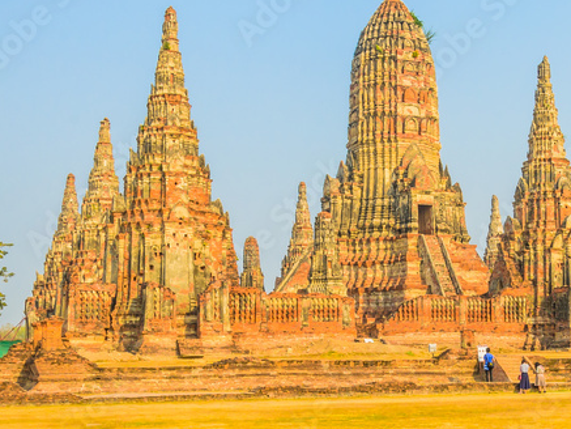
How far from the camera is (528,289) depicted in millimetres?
50091

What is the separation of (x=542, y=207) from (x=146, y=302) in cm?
2557

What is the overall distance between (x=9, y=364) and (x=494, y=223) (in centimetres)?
4727

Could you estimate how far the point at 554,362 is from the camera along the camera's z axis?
3228cm

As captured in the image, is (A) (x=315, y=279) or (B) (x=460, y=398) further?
(A) (x=315, y=279)

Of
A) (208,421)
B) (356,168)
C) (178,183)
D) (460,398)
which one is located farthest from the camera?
(356,168)

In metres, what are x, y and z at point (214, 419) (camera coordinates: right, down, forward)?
(-1.35, 3.98, 18.39)

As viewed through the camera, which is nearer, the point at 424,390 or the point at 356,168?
the point at 424,390

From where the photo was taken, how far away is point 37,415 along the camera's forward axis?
802 inches

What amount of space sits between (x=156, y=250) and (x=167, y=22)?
44.6 feet

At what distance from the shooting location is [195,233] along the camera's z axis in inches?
1924

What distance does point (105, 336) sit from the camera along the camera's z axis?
159ft

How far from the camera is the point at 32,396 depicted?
24.0m

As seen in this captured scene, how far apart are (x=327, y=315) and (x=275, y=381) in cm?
2000

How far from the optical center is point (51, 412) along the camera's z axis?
69.4ft

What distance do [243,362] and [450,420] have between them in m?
15.6

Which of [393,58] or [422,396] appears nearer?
[422,396]

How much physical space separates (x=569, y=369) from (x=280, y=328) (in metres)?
17.6

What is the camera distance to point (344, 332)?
46282mm

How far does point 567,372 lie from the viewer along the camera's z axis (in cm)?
2961

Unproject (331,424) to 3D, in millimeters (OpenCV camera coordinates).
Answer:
(840, 3823, 17017)

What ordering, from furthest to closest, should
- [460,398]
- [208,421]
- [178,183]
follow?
[178,183], [460,398], [208,421]

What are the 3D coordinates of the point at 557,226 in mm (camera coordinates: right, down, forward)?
(16575, 758, 55812)
